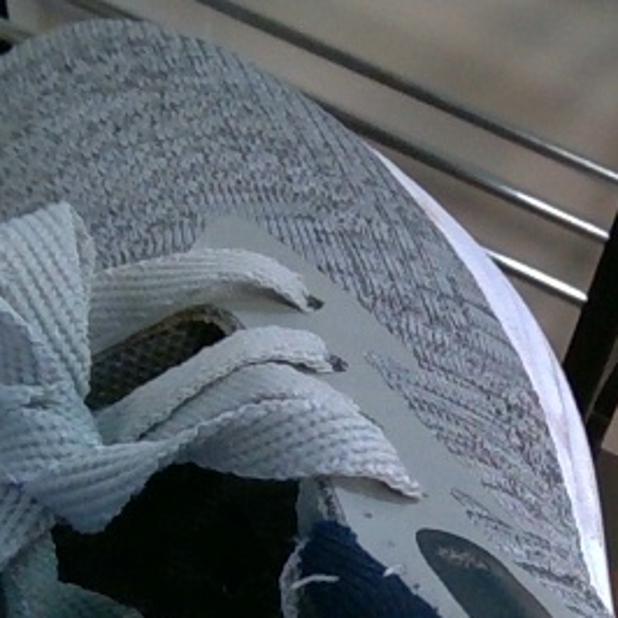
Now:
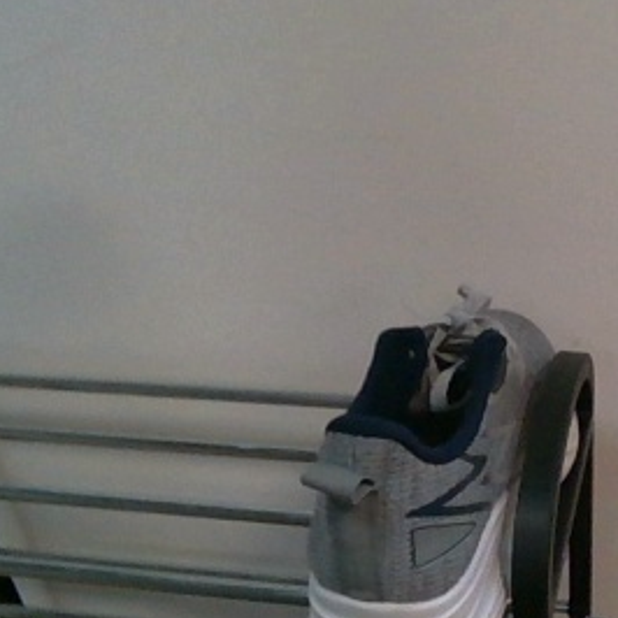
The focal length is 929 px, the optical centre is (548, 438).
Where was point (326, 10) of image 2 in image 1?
out of view
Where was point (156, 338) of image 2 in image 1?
hidden
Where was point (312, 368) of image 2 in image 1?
hidden
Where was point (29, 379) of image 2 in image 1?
hidden
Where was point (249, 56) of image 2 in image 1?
out of view
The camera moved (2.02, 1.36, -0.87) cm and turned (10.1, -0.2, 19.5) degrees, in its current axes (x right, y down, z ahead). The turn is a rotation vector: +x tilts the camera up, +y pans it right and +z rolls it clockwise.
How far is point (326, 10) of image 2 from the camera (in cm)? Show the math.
Same point in image 1: out of view, so can't triangulate
Depth ≈ 49.9 cm
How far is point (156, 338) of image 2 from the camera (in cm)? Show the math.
Same point in image 1: hidden, so can't triangulate
Depth ≈ 61.8 cm
